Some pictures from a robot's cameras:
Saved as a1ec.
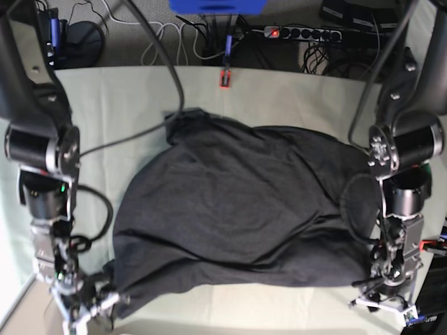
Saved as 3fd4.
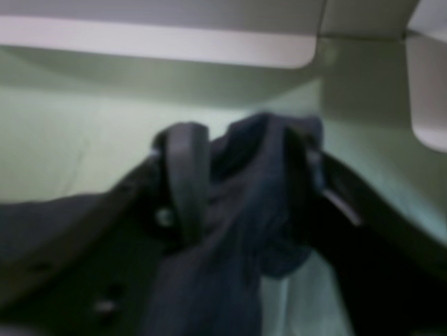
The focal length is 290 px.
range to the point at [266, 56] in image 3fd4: 327 mm
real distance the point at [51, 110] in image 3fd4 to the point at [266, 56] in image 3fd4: 243 mm
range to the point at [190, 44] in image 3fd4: 344 mm
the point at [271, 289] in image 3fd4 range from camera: 245 mm
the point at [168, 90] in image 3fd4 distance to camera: 323 mm
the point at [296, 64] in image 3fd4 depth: 320 mm
